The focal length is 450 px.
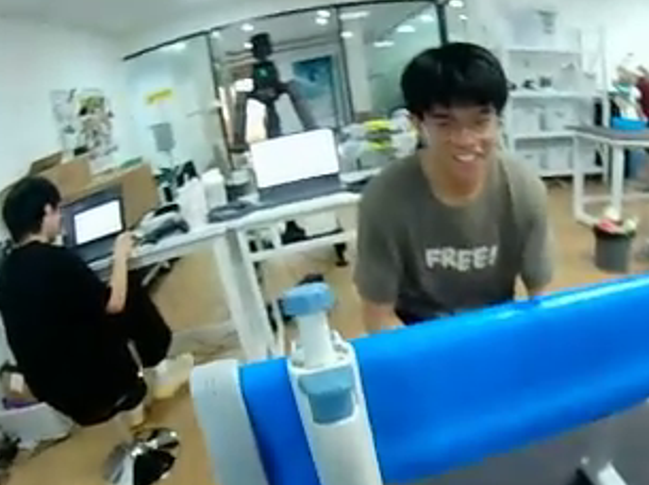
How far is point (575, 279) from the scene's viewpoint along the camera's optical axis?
2273 mm

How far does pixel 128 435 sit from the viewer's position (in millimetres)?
1613

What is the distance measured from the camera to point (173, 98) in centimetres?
533.9

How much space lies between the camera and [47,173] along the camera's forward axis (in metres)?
2.83

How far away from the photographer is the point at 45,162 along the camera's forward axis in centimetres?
306.3

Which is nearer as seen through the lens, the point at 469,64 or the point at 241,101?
the point at 469,64

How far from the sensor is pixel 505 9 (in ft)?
12.94

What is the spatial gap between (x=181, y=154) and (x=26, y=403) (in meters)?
4.23

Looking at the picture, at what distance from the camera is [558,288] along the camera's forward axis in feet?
7.28

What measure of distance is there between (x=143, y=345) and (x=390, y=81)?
486.2cm

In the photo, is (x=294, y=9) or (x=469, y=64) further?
(x=294, y=9)

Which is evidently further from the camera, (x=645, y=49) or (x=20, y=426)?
(x=645, y=49)

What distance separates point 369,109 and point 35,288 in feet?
16.50

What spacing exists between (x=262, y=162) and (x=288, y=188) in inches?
6.79

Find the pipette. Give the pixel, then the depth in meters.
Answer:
(352, 473), 0.148 meters

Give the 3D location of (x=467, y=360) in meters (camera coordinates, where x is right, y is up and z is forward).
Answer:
(0.061, -0.050, 0.181)

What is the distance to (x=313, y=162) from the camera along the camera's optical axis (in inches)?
76.01

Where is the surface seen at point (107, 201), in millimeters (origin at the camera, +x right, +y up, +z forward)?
(-961, 227, 1846)
